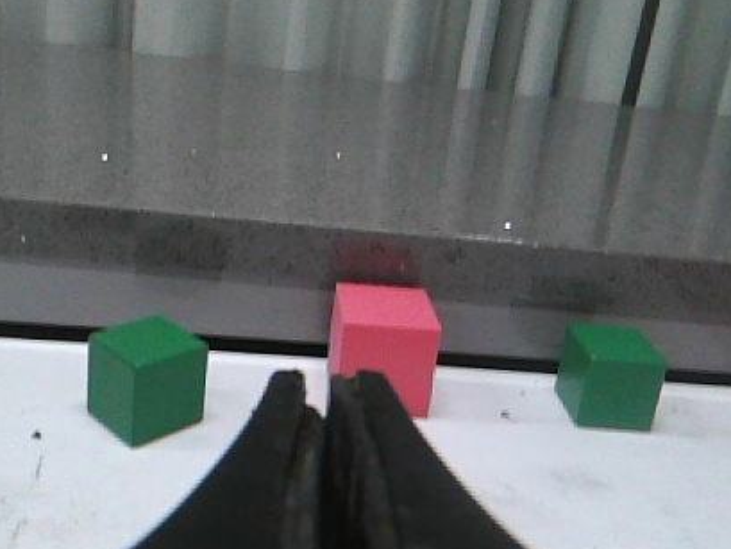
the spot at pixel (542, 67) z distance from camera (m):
1.195
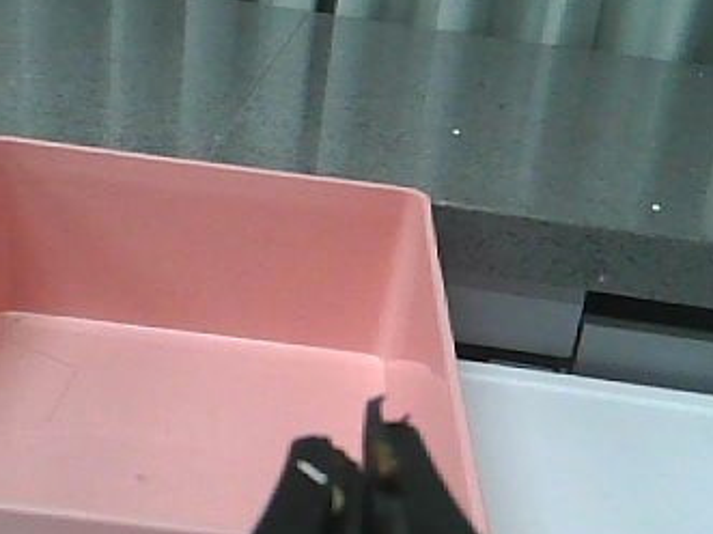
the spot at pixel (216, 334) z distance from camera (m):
0.603
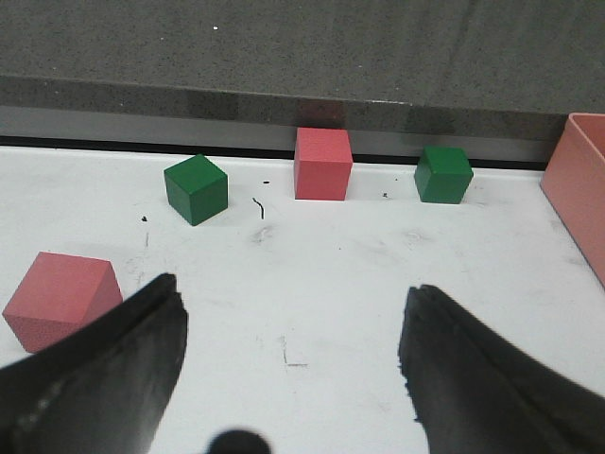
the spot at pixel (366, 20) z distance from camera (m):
0.686
